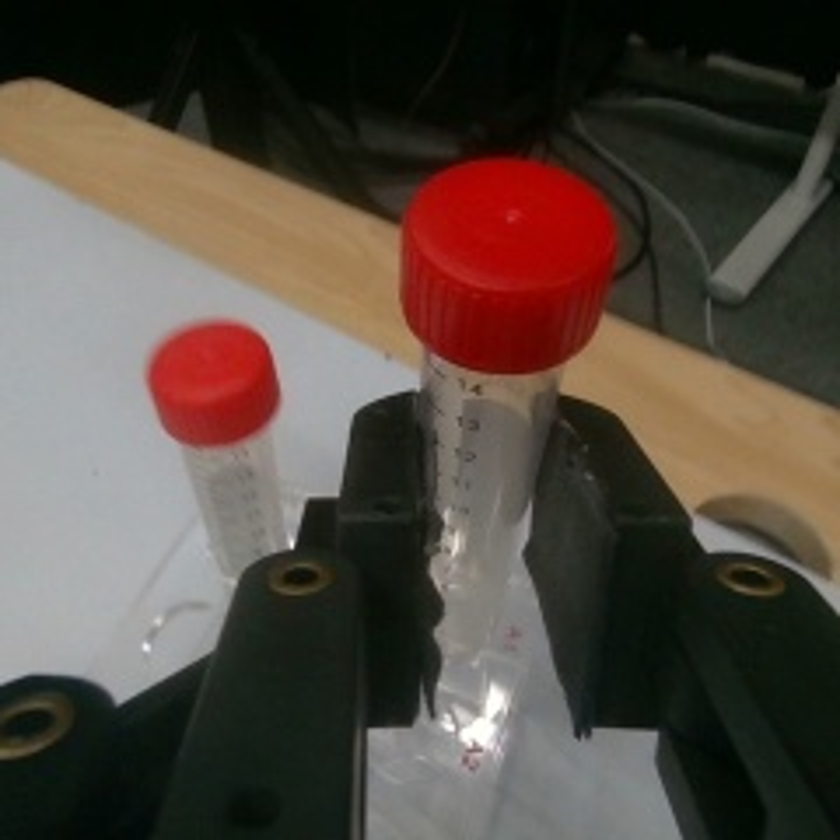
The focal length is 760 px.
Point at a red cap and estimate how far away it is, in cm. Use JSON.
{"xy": [505, 229], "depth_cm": 7.0}
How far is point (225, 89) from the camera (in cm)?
144.2
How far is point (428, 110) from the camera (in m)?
1.436
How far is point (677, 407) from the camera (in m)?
0.314
